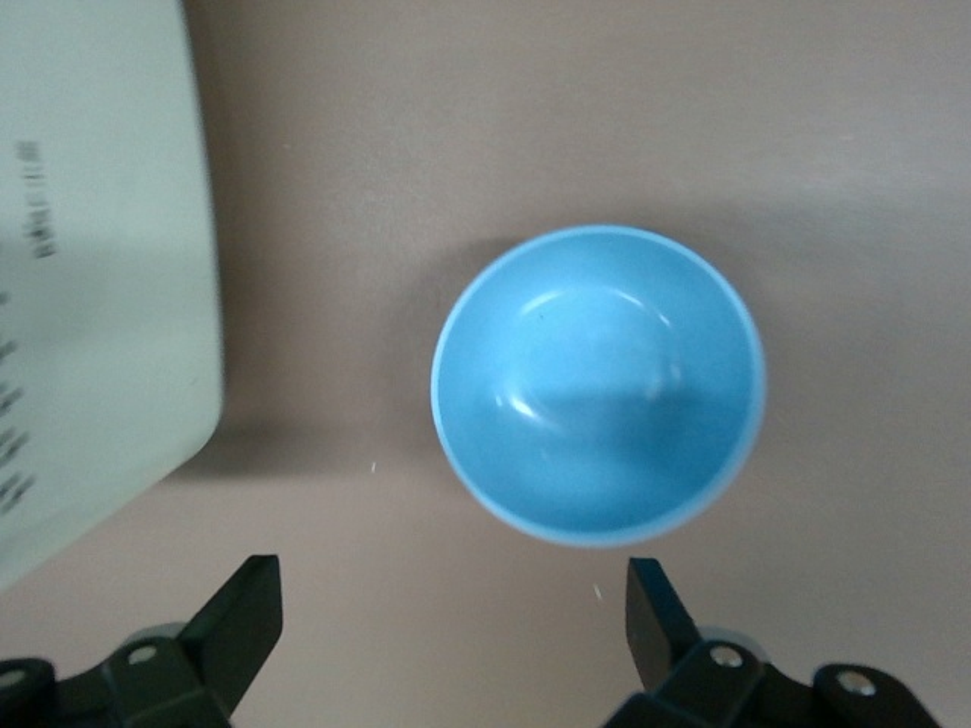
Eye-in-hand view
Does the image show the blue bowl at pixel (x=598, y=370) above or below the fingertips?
The blue bowl at pixel (x=598, y=370) appears above the fingertips in the image.

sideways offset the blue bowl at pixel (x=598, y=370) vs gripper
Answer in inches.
2.3in right.

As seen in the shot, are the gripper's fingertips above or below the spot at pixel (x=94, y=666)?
In the shot, the gripper's fingertips are above the spot at pixel (x=94, y=666).

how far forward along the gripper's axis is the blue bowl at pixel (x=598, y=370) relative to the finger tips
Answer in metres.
Still 0.104m.

